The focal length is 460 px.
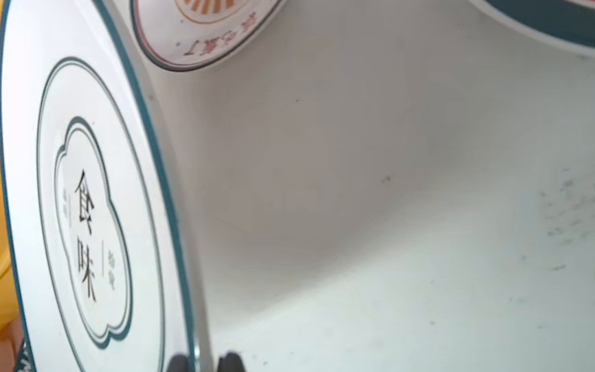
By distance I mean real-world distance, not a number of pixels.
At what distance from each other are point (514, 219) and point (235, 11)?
18.2 centimetres

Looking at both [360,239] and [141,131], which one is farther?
[360,239]

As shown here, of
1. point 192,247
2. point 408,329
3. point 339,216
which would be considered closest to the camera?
point 192,247

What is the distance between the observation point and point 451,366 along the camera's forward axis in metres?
0.20

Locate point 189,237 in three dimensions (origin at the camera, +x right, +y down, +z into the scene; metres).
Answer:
(-0.019, 0.008, 0.081)

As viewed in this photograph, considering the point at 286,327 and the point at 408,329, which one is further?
the point at 286,327

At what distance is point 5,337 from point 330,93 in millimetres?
363

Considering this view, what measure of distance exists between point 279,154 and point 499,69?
10.7 cm

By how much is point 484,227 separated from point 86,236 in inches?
5.82

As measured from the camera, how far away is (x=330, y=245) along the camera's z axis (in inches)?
9.00

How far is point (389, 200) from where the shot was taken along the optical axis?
0.704 ft

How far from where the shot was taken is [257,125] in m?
0.26

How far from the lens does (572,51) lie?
184 millimetres

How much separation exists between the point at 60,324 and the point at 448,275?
0.528 feet

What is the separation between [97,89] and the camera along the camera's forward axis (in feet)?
0.40

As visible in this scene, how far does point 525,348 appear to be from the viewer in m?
0.18

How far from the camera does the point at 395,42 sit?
22.1 centimetres

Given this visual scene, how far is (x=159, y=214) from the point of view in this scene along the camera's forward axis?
81 millimetres

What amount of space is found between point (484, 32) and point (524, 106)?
3.4 cm

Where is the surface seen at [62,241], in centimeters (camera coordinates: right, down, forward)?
(-9.8, 2.2, 18.3)

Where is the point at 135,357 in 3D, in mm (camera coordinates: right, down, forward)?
(-51, 49, 144)

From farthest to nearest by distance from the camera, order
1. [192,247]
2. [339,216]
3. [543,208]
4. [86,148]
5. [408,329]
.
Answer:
[339,216]
[408,329]
[543,208]
[86,148]
[192,247]

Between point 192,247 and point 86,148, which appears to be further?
point 86,148
